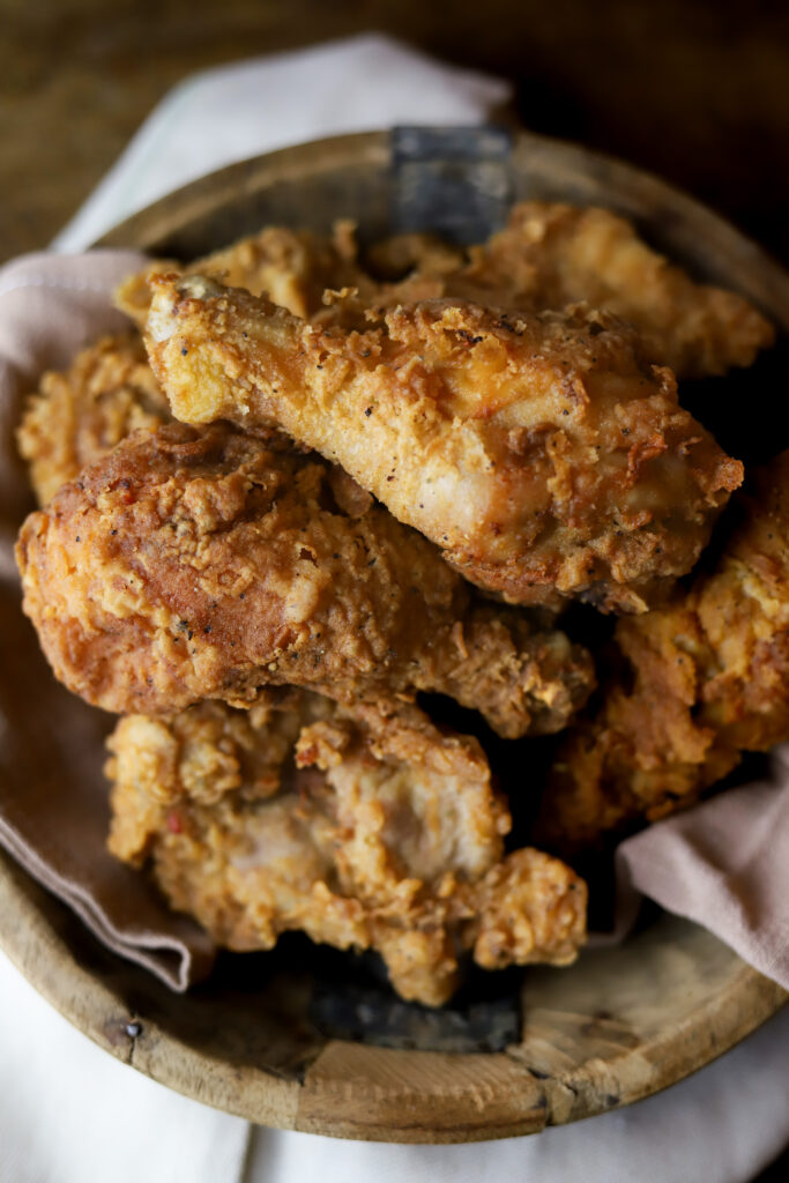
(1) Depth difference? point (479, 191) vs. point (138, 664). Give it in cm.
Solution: The depth of point (479, 191) exceeds that of point (138, 664) by 9.0 cm.
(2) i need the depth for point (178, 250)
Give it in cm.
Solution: The distance between the lens and point (178, 250) is 43.7 cm.
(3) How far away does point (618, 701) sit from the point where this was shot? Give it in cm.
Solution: The z-distance from the camera to point (618, 701) is 38.7 cm.
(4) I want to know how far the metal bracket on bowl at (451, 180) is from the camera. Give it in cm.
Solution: The camera depth at the metal bracket on bowl at (451, 180) is 43.9 cm.
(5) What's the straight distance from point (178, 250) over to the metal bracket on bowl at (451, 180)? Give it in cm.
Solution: Point (178, 250) and the metal bracket on bowl at (451, 180) sit about 7.7 cm from each other.
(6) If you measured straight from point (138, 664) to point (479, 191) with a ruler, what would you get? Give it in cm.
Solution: Measured point to point, point (138, 664) and point (479, 191) are 17.4 cm apart.
